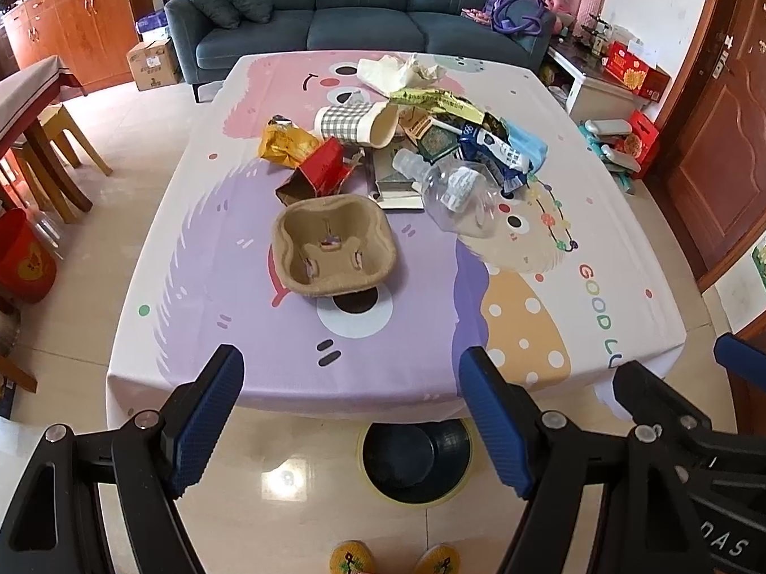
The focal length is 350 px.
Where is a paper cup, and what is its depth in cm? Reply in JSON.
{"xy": [369, 124], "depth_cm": 35.9}
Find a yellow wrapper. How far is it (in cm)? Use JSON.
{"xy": [284, 144], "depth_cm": 40.4}
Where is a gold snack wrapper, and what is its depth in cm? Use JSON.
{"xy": [435, 101], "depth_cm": 37.5}
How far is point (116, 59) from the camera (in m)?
1.846
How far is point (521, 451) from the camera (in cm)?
6.6
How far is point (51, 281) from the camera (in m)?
1.017
